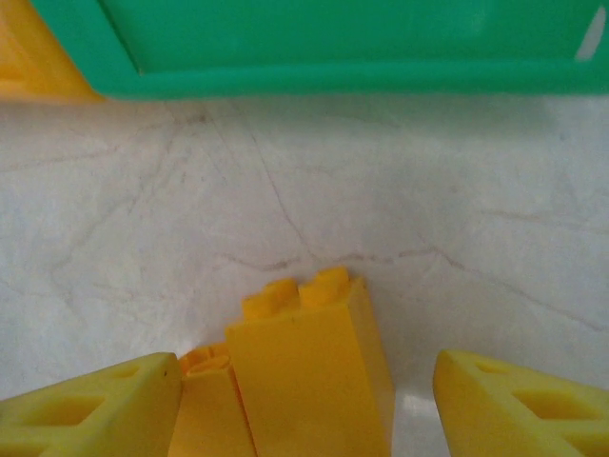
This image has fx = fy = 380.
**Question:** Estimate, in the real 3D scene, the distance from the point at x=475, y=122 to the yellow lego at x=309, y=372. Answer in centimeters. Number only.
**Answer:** 7.7

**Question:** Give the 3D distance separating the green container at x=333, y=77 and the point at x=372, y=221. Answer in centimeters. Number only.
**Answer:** 4.6

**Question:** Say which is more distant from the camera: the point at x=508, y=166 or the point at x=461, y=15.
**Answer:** point at x=508, y=166

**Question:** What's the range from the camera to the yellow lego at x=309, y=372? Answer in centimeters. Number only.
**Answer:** 8.5

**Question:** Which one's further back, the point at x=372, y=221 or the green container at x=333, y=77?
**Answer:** point at x=372, y=221

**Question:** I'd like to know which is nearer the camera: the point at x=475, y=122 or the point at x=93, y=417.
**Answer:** point at x=93, y=417

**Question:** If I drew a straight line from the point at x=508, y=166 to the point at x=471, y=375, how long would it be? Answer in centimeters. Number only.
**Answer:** 5.6

